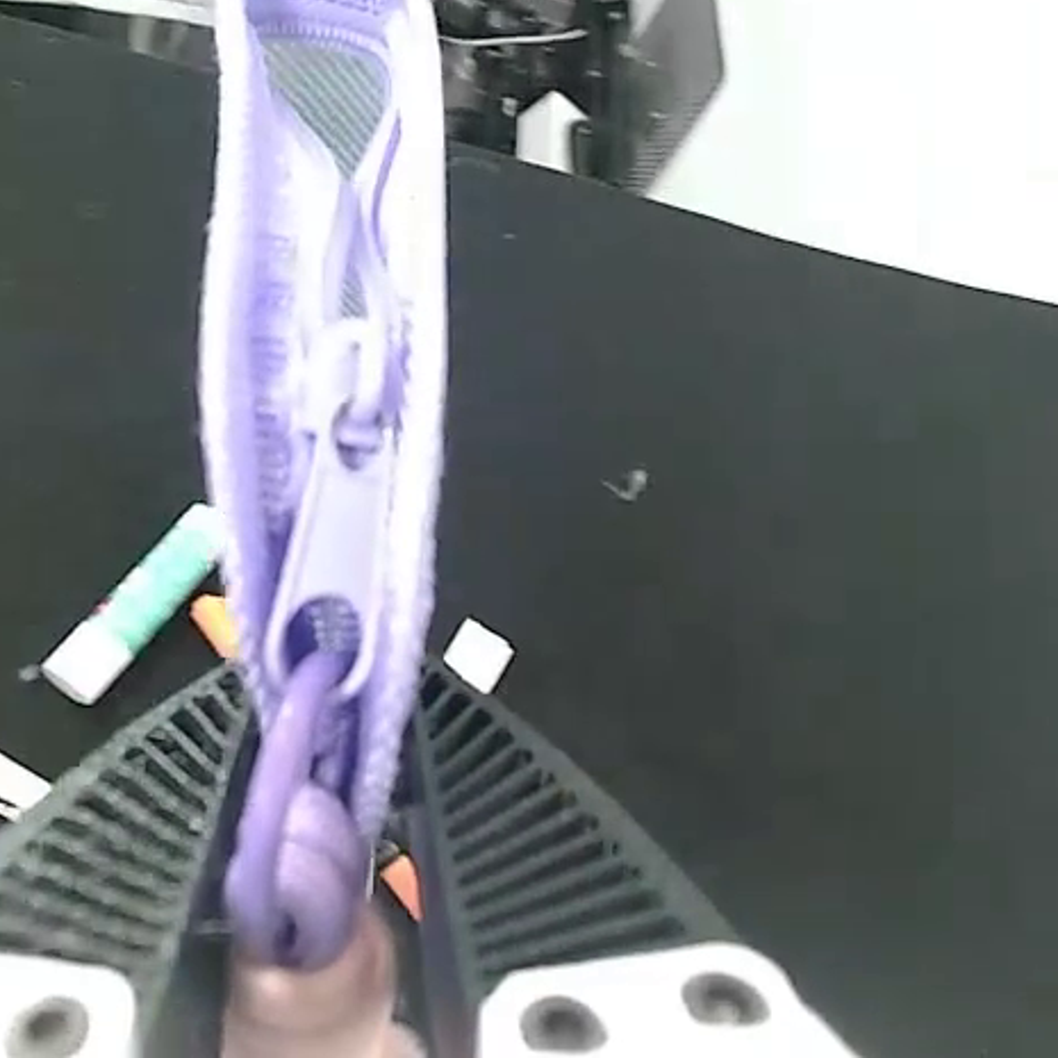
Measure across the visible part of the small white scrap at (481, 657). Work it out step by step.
Physical size ≈ 2.4 cm
Opposite edges: (453, 639), (504, 673)
Size in the image = √((504 - 453)² + (673 - 639)²) = 61 px
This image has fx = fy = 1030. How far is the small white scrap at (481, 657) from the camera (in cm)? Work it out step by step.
Distance = focal length · physical size / size in the image = 1030 · 2.4 / 61 = 40.5 cm
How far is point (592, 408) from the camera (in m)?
0.46
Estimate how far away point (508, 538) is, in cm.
42.2
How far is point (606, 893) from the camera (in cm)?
8.9
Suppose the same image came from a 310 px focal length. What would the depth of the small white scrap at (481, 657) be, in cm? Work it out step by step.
Distance = focal length · physical size / size in the image = 310 · 2.4 / 61 = 12.2 cm
